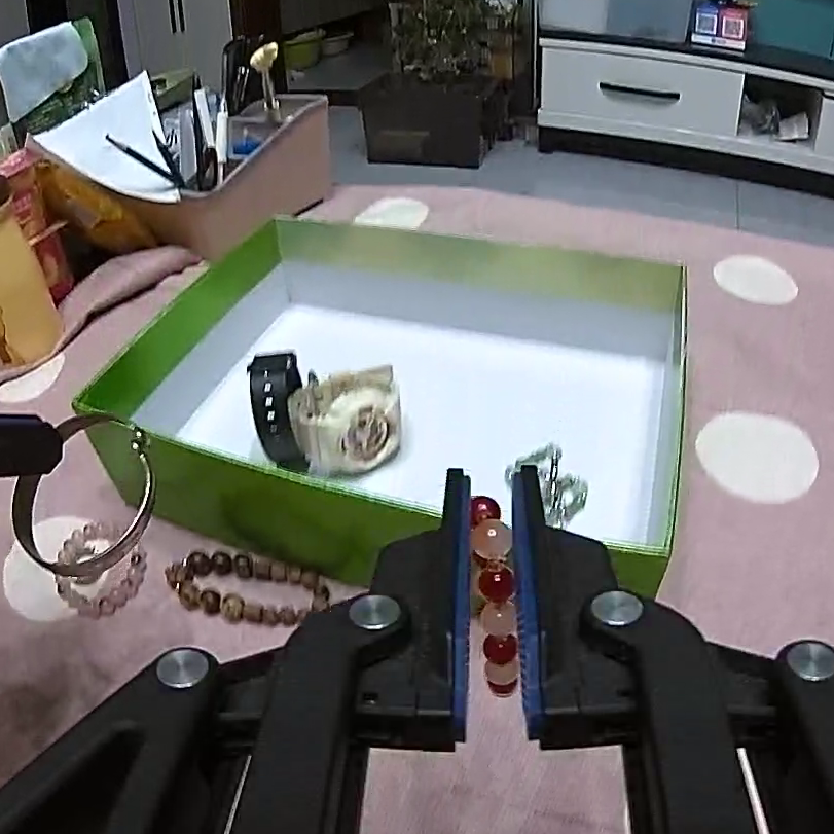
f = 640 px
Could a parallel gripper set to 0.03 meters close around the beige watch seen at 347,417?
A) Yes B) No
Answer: B)
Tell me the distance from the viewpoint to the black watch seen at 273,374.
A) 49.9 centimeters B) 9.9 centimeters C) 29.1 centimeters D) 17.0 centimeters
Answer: C)
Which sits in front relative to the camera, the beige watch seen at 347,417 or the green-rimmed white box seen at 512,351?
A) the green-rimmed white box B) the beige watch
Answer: B)
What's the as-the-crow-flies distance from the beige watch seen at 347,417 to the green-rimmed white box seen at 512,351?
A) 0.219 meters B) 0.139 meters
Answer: B)
